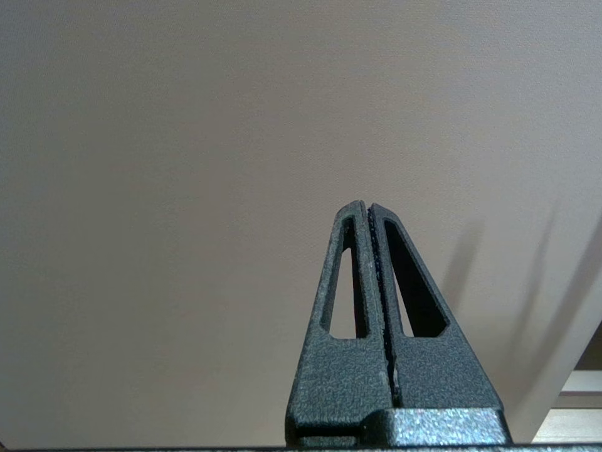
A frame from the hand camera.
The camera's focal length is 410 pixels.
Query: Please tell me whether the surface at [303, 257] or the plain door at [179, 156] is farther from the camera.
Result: The surface at [303, 257] is deeper.
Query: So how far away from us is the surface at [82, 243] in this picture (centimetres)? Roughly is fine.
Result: Close to 49 cm.
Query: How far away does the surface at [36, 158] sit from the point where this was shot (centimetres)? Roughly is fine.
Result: 43 cm or so.
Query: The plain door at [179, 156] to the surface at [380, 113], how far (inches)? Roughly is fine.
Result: Around 8 in.
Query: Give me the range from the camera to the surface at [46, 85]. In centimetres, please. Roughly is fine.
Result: Around 39 cm.
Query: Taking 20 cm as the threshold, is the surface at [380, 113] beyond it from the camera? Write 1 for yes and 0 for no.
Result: 1
